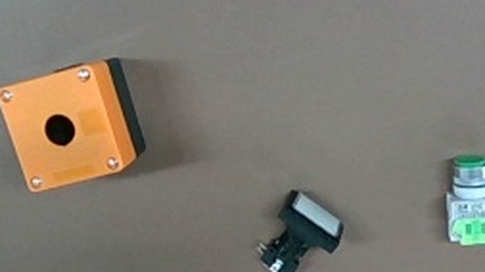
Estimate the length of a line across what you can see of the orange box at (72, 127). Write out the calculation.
Real size ≈ 7.6 cm
Edges: (57, 71), (87, 178)
Size in the image = √((87 - 57)² + (178 - 71)²) = 111 px
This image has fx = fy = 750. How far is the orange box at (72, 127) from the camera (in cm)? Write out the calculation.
Depth = focal length × real size / size in the image = 750 × 7.6 / 111 = 51.4 cm
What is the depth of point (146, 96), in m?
0.569
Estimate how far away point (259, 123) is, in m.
0.572
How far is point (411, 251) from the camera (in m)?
0.591
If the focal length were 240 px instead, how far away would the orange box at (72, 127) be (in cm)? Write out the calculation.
Depth = focal length × real size / size in the image = 240 × 7.6 / 111 = 16.4 cm
